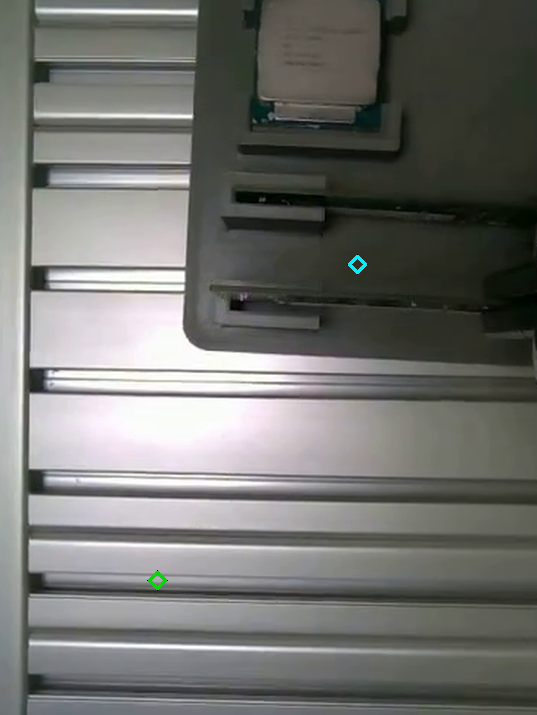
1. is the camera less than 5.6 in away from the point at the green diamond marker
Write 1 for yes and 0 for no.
0
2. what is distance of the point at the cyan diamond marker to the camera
about 8.4 in
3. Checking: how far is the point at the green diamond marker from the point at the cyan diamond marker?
about 5.7 in
